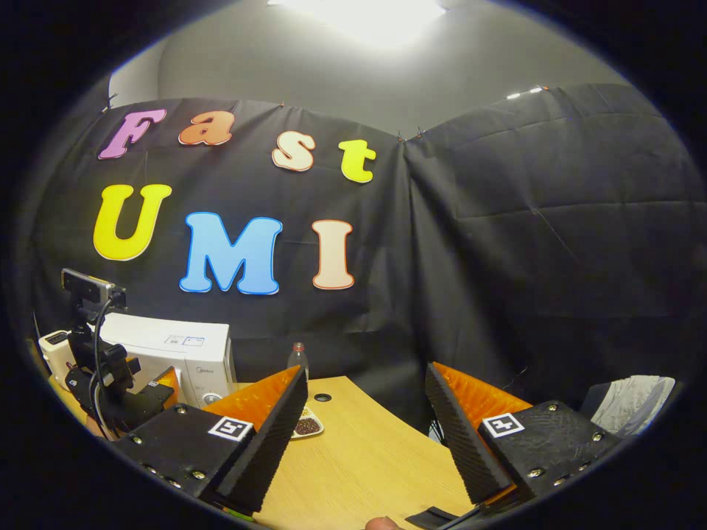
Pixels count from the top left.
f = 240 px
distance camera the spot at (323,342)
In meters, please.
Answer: 0.825 m
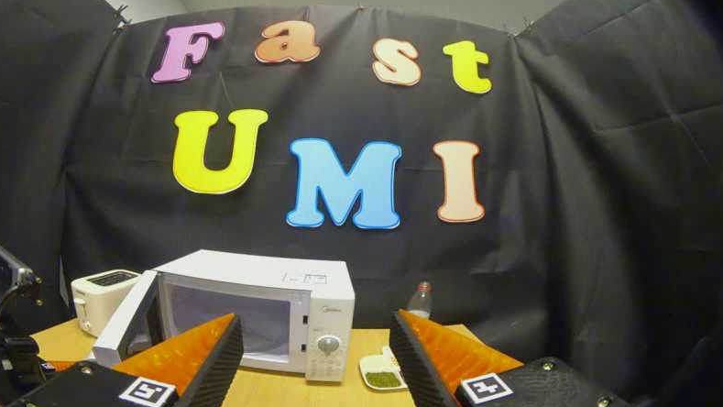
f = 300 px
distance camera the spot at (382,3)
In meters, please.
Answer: 2.013 m
